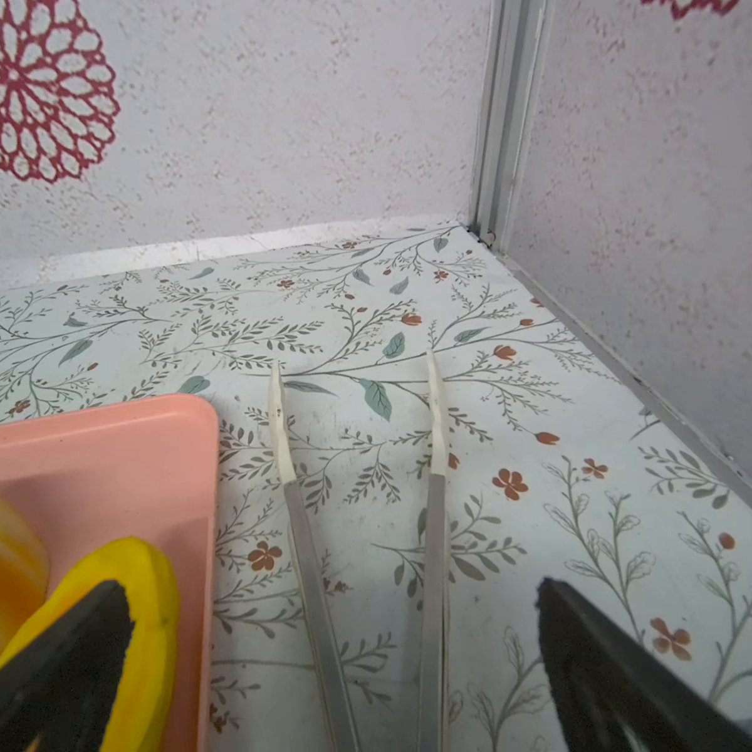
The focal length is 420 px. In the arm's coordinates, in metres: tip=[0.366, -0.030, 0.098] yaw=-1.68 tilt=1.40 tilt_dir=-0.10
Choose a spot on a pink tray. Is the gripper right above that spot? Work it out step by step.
Pink tray: pixel (104, 474)
Going straight down, the gripper lands at: (356, 734)
Offset right in the picture ~ -0.135 m
Offset up in the picture ~ 0.111 m
Picture right, in the arm's axes = (cos(yaw), sin(yaw)) = (cos(-1.68), sin(-1.68)) = (-0.109, -0.994)
Picture up, in the arm's axes = (-sin(yaw), cos(yaw)) = (0.994, -0.109)
Move = offset right * picture right + offset up * picture up = -0.135 * (-0.109, -0.994) + 0.111 * (0.994, -0.109) = (0.125, 0.122) m
New position = tip + move = (0.366, -0.030) + (0.125, 0.122) = (0.491, 0.092) m
Length of the move = sqrt(0.125**2 + 0.122**2) = 0.175 m
Lined up (within 0.02 m)? 0.175 >= 0.02, so no
